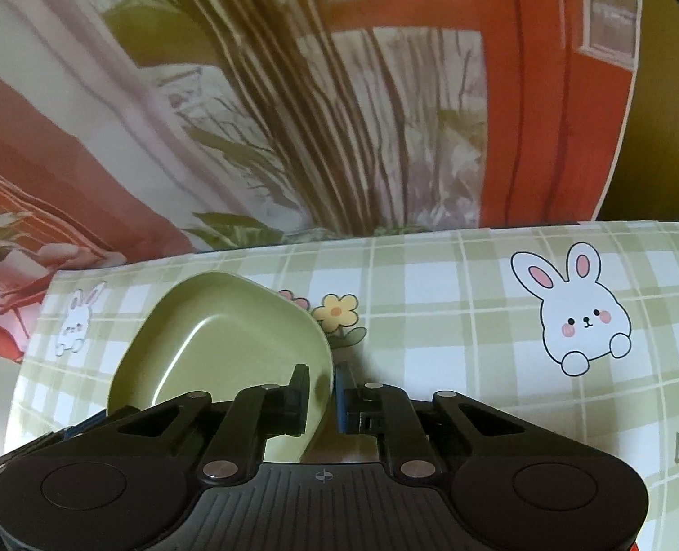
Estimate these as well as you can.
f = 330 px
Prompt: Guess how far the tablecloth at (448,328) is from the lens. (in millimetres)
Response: approx. 194 mm

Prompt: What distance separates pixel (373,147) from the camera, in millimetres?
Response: approx. 214 mm

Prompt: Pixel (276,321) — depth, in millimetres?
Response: approx. 185 mm

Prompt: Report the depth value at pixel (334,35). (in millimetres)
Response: approx. 142 mm

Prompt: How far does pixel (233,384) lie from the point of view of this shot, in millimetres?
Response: approx. 181 mm

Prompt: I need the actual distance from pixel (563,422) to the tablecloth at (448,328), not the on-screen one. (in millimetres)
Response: approx. 92 mm

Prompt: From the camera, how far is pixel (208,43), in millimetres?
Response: approx. 141 mm

